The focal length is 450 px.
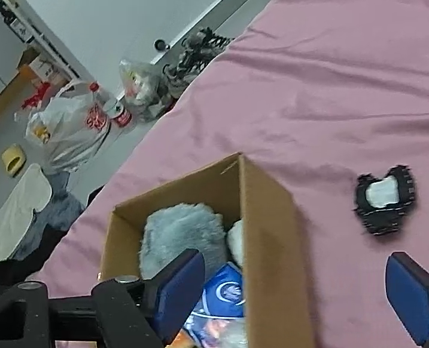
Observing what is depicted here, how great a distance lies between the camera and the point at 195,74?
135.6 centimetres

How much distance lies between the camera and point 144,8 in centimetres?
146.4

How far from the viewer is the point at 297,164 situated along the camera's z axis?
432 millimetres

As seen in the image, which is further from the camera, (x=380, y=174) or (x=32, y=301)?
(x=380, y=174)

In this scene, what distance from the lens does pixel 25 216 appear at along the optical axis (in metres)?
1.559

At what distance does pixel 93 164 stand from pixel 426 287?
1.501 metres

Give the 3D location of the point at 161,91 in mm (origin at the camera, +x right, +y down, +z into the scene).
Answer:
(-175, -268, 1436)

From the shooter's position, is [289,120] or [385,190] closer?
[385,190]

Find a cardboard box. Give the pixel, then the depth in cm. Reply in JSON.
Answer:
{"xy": [278, 235], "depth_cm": 33.7}

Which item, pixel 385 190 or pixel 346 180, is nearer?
pixel 385 190

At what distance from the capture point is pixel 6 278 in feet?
3.961

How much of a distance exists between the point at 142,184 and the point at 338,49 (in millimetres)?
294

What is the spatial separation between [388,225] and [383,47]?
23.7 cm

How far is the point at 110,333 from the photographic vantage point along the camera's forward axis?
76mm

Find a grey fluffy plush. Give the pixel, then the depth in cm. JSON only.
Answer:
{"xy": [176, 235], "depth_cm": 36.4}

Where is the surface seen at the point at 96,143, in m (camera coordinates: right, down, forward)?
(-0.420, -0.106, 1.545)

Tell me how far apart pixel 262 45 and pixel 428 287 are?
0.541m

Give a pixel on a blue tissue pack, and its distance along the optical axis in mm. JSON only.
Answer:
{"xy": [224, 295], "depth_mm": 357}

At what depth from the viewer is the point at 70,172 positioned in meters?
1.569

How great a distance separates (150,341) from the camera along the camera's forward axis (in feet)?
0.243
